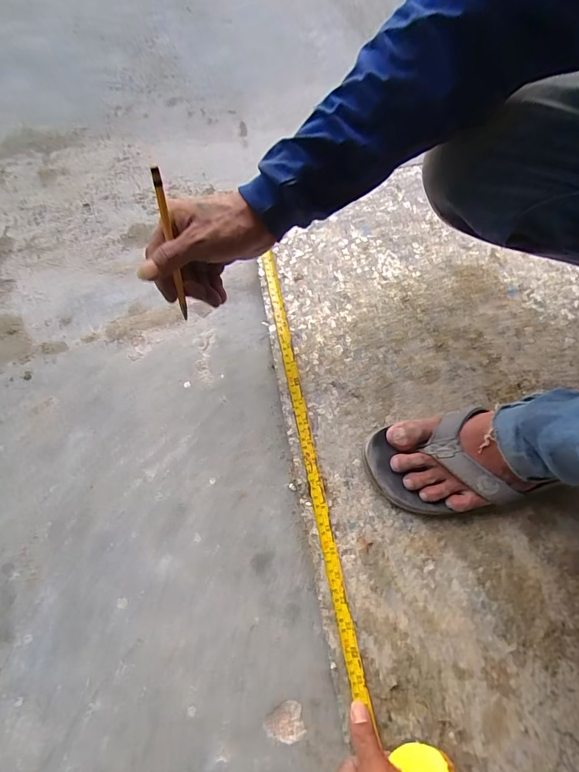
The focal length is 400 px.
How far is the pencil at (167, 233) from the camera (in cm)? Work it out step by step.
Edge pixels: (153, 165), (186, 320)
Real size across the line of sight ≈ 14.4 cm
Size in pixels = sqrt((186 - 153)^2 + (320 - 165)^2) = 158 px
Depth = focal length * real size / size in pixels = 400 * 14.4 / 158 = 36.5 cm
